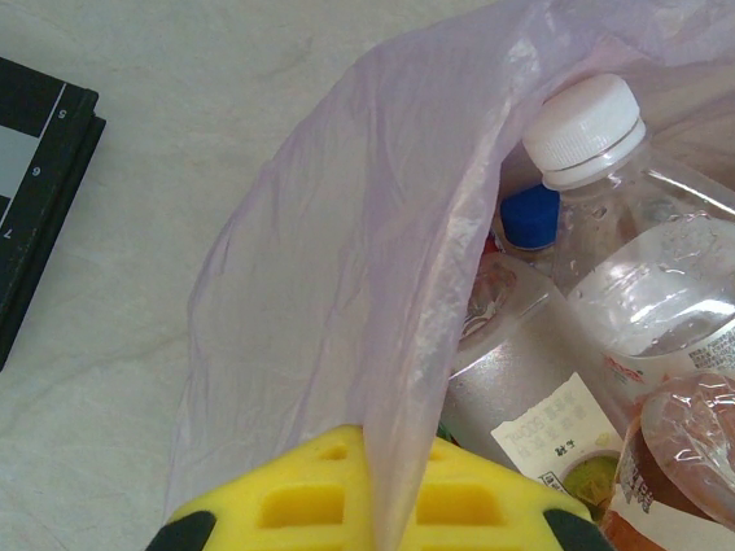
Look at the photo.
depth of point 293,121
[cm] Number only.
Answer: 40.5
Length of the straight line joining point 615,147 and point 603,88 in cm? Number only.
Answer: 1.6
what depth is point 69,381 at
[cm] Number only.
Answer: 32.4
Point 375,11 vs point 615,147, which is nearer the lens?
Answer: point 615,147
